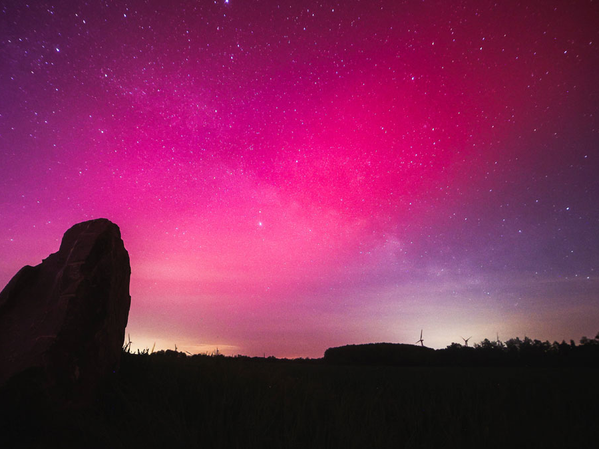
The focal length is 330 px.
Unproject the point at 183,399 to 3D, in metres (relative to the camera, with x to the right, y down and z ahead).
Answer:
(-1.48, 2.23, 4.13)

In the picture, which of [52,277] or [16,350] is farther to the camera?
[52,277]

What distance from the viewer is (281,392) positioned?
4774 mm

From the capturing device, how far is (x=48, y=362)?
144 inches

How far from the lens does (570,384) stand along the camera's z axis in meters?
8.36

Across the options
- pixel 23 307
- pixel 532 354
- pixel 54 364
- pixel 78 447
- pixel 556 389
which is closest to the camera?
pixel 78 447

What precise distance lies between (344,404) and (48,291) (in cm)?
452

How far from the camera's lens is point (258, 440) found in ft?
9.76

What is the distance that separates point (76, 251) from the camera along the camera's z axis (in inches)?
183

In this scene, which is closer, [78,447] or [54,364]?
[78,447]

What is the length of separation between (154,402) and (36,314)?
2.03 metres

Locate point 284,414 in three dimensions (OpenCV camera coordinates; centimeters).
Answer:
(-18, 223, 385)

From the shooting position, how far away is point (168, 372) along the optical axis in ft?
16.6

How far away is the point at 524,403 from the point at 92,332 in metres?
6.79

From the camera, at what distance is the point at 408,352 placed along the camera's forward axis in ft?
74.2

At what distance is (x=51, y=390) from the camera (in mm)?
3607

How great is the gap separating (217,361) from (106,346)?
278 cm

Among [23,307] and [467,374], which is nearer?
[23,307]

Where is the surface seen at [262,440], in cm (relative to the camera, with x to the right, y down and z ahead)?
(-35, 203, 308)

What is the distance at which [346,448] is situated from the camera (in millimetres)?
3013

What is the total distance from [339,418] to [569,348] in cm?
2316

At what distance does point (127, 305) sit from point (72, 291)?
3.82ft

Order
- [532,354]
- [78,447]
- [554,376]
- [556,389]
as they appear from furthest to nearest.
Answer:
1. [532,354]
2. [554,376]
3. [556,389]
4. [78,447]
